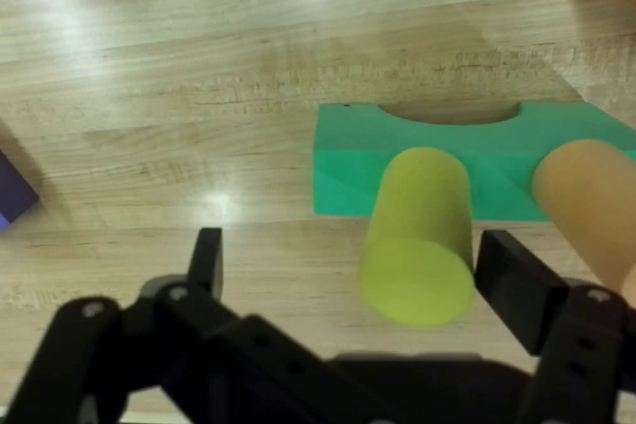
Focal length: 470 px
**How broad is the yellow cylinder at [416, 282] in m?**
Roughly 0.035 metres.

